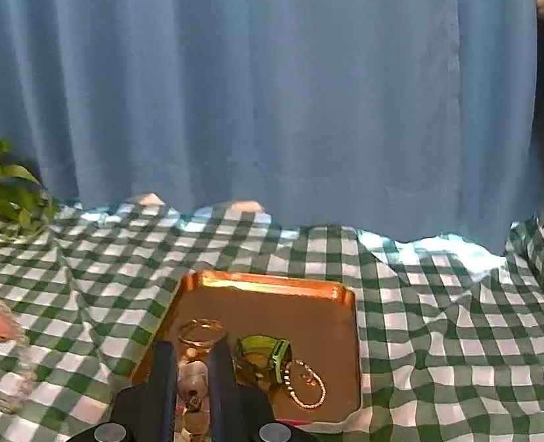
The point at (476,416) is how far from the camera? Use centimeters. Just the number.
35.9
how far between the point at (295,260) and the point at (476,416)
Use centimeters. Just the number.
37.4
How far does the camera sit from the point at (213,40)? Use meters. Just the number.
0.645
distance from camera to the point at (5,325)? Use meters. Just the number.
0.164
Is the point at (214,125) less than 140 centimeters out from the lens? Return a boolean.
true
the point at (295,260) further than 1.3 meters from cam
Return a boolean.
false
